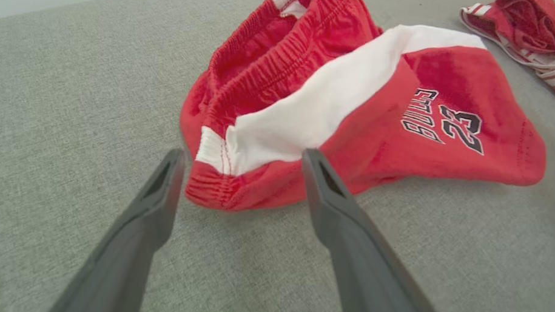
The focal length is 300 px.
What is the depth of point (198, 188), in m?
0.126
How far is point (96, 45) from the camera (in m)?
0.245
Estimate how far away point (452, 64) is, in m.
0.201
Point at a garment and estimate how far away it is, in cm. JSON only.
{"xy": [393, 98], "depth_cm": 14.1}
